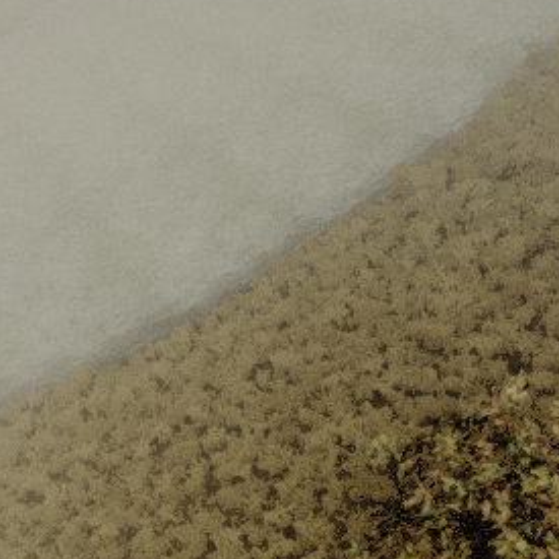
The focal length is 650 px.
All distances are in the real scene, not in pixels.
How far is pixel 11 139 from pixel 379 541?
1191 inches

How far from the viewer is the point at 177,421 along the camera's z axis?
47.7ft

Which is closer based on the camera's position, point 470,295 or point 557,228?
point 470,295

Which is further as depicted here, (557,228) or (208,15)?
(208,15)

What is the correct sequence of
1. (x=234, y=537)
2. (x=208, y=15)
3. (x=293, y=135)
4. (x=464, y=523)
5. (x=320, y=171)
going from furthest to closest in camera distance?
(x=208, y=15)
(x=293, y=135)
(x=320, y=171)
(x=234, y=537)
(x=464, y=523)

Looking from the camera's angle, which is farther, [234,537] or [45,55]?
[45,55]

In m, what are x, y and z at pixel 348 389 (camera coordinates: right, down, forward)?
(1.42, 2.46, 14.59)

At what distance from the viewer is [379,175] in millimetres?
21217

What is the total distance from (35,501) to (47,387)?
3.76 metres

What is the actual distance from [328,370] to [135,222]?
1074 centimetres

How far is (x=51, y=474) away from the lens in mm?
14214

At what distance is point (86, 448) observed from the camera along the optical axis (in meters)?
14.0

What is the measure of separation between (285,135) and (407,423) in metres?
14.3

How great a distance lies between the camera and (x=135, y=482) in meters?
13.1

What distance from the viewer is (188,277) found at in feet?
63.8

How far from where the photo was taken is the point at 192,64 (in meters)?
33.6

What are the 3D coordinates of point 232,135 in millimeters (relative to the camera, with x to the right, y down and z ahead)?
(-2015, -5490, 26293)

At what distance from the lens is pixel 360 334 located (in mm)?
15478

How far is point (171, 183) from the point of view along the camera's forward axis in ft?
80.0

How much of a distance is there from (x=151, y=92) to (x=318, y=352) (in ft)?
69.4

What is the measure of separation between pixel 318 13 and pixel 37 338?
23.1m

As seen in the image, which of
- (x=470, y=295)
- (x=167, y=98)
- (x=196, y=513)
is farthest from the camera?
(x=167, y=98)

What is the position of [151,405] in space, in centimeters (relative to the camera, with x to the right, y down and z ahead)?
(-305, 300, 1489)
